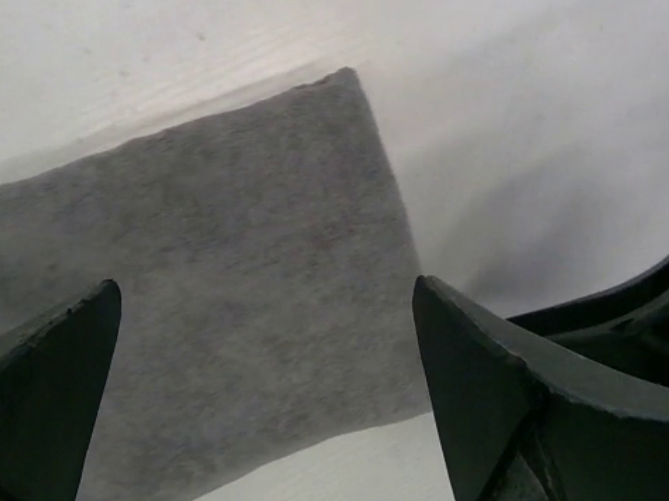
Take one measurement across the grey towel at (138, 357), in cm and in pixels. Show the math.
True span ≈ 18.2 cm
Opposite edges: (74, 163), (186, 500)
Apparent span = √((186 − 74)² + (500 − 163)²) = 355 px
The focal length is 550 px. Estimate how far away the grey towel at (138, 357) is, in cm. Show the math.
Distance = focal length × true span ÷ apparent span = 550 × 18.2 ÷ 355 = 28.2 cm
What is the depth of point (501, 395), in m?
0.089
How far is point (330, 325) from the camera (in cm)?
29.6
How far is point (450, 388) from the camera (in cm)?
11.7
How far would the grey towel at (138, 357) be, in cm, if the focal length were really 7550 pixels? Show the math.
Distance = focal length × true span ÷ apparent span = 7550 × 18.2 ÷ 355 = 387.1 cm
